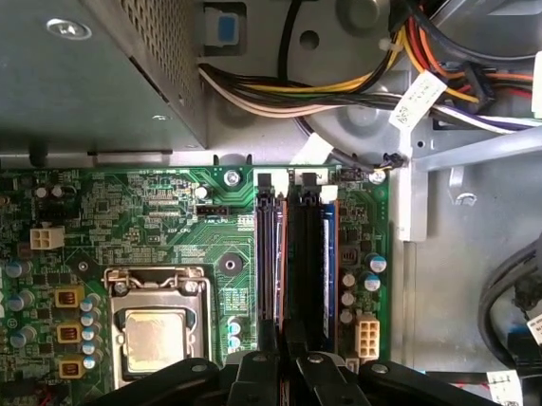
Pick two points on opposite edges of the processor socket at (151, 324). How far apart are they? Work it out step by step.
Real size ≈ 4.8 cm
Edges: (111, 328), (207, 319)
Size in pixels = sqrt((207 - 111)^2 + (328 - 319)^2) = 96 px
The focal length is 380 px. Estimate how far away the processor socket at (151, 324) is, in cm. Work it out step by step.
Depth = focal length * real size / size in pixels = 380 * 4.8 / 96 = 19.0 cm
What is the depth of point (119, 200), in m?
0.187
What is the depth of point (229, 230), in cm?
18.9
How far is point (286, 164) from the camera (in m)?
0.193
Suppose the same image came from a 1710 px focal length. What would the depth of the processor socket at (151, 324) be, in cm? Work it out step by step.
Depth = focal length * real size / size in pixels = 1710 * 4.8 / 96 = 85.5 cm
